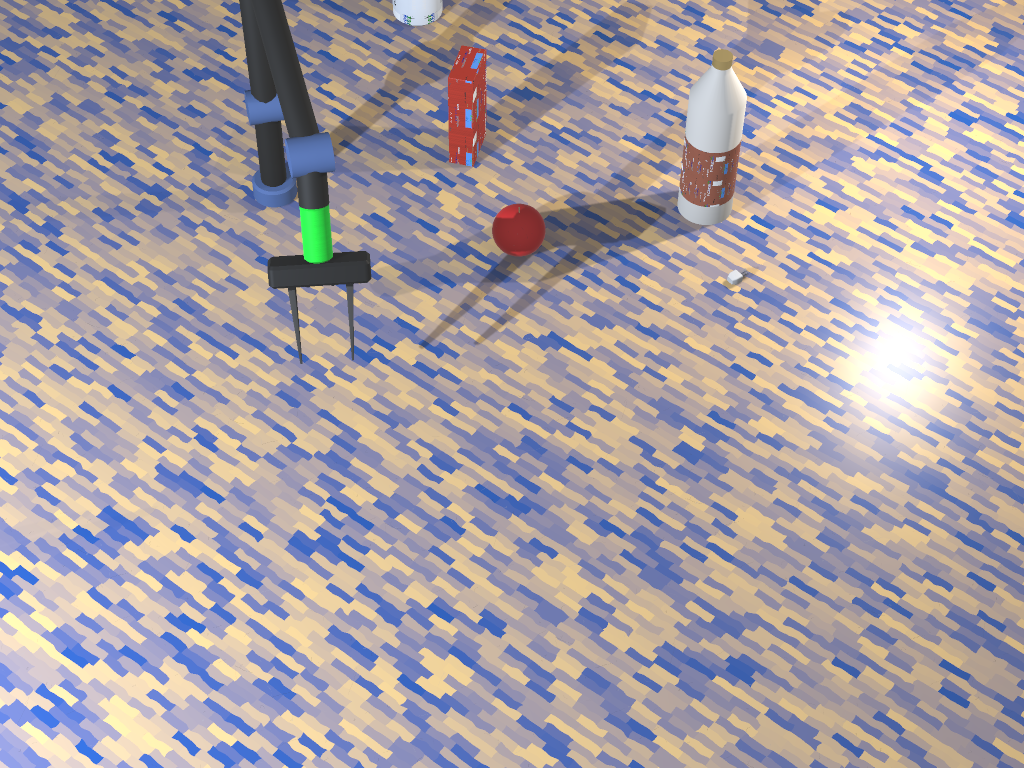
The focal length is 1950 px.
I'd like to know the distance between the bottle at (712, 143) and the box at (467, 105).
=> Straight-line distance, the bottle at (712, 143) to the box at (467, 105): 0.40 m.
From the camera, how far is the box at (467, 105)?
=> Seen from the camera, the box at (467, 105) lies at a depth of 3.11 m.
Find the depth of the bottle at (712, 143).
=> The distance between the lens and the bottle at (712, 143) is 2.99 m.
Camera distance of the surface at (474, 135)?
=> In camera coordinates, the surface at (474, 135) has a depth of 3.16 m.
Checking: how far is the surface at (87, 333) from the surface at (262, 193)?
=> The distance from the surface at (87, 333) to the surface at (262, 193) is 0.37 m.
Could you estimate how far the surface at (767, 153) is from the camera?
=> The estimated depth of the surface at (767, 153) from the camera is 3.24 m.
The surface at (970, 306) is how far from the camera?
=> The z-distance from the camera to the surface at (970, 306) is 3.02 m.
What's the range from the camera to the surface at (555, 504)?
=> The surface at (555, 504) has a depth from the camera of 2.76 m.
